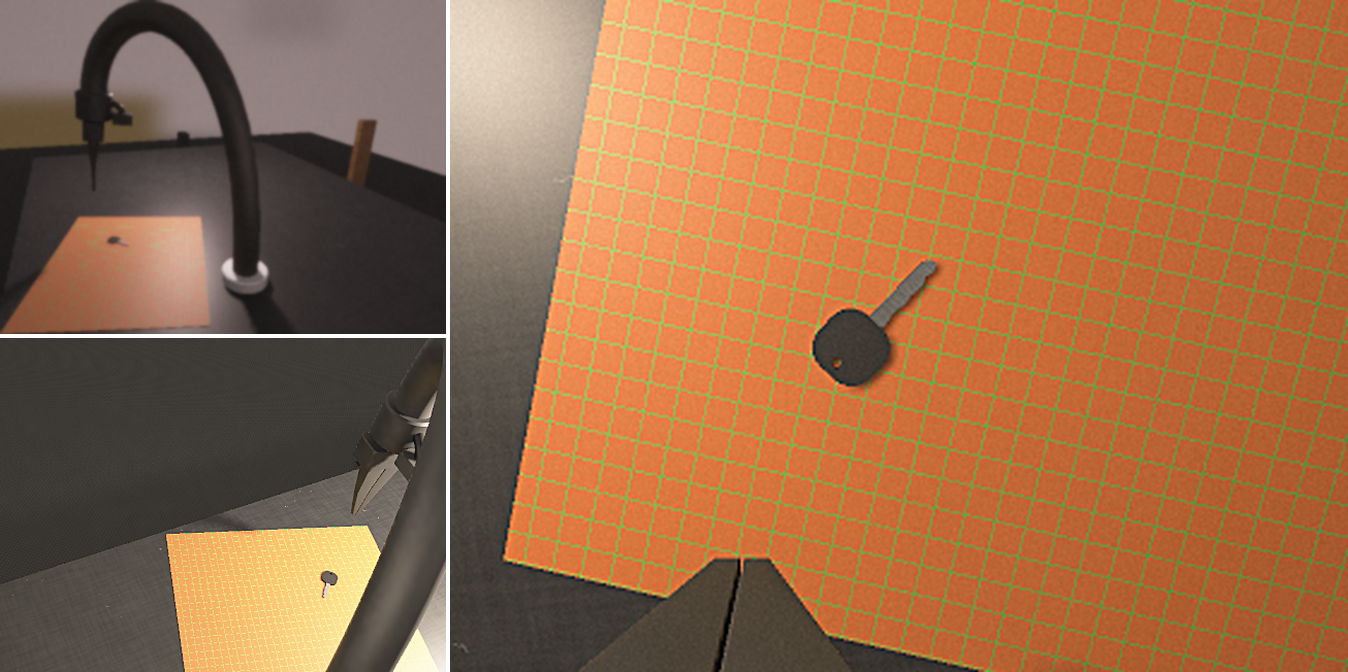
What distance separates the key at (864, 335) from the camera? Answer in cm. 26.3
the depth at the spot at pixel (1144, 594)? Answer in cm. 28.8
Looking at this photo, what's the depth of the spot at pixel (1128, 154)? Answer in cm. 27.1
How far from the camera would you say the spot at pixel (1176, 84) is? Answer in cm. 27.0
